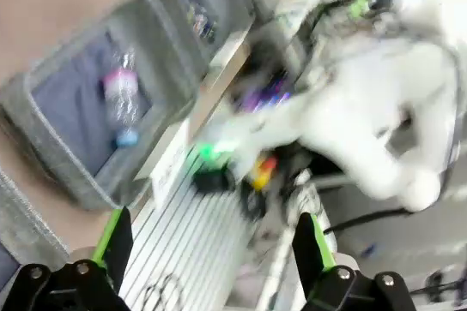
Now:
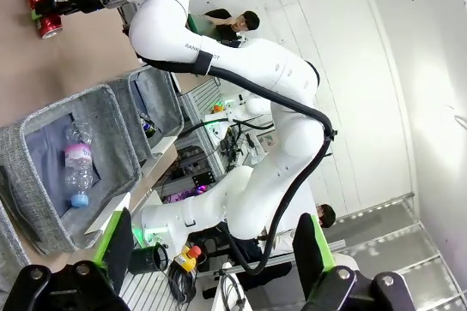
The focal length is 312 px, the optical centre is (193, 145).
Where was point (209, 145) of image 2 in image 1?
[282, 39]
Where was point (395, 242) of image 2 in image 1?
out of view
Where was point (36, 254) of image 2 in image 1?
[79, 213]
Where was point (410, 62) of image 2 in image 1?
out of view
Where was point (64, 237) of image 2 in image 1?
[102, 197]
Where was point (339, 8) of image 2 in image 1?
out of view
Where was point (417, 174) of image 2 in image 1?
out of view
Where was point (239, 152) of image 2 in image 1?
[315, 43]
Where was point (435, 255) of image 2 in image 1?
out of view
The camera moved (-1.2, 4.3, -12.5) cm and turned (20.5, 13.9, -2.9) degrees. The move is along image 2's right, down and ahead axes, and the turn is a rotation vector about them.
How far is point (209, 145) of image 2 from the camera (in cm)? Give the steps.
Match in image 1: (282, 39)
Lens distortion: too large to triangulate
Estimated depth ≈ 209.5 cm
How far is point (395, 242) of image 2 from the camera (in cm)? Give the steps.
Match in image 1: out of view, so can't triangulate
Estimated depth ≈ 271.9 cm
